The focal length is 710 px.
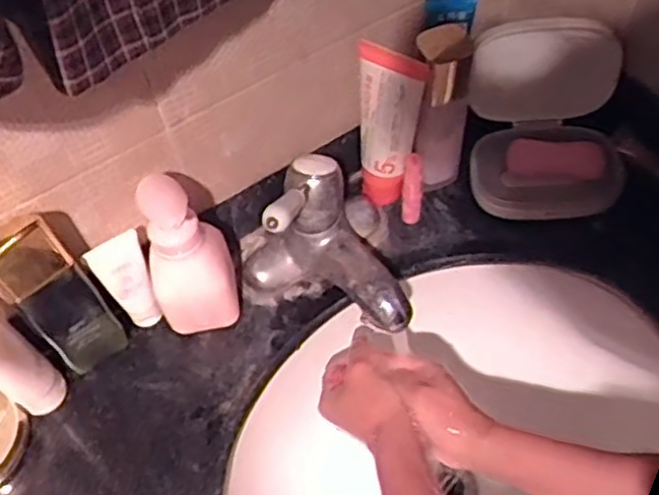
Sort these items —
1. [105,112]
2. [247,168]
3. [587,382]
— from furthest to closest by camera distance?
1. [587,382]
2. [247,168]
3. [105,112]

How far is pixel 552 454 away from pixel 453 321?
18.5 cm

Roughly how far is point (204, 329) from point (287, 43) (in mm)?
242

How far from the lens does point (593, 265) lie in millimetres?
623

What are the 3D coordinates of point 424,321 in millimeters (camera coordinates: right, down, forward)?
(91, 70, 671)

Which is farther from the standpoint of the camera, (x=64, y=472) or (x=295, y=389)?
(x=295, y=389)

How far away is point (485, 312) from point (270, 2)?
13.52 inches

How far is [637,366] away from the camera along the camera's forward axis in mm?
631

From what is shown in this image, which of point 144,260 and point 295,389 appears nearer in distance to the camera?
point 144,260

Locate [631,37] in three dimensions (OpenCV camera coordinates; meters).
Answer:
(0.258, -0.180, 0.605)

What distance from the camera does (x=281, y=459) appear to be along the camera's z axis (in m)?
0.682

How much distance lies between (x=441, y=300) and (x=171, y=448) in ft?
0.888

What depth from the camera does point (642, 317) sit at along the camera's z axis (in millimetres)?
614

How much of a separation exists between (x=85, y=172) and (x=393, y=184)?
0.266 meters

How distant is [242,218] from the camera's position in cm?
61.8

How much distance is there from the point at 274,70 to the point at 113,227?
16.9 cm

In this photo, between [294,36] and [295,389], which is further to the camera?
[295,389]

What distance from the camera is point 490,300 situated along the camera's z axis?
2.137 ft

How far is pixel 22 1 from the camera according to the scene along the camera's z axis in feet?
0.980

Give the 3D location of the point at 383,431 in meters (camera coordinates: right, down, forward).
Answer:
(0.041, 0.139, 0.535)

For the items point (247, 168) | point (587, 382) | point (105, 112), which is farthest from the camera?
point (587, 382)

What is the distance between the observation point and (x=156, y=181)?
19.04 inches

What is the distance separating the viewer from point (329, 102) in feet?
1.920
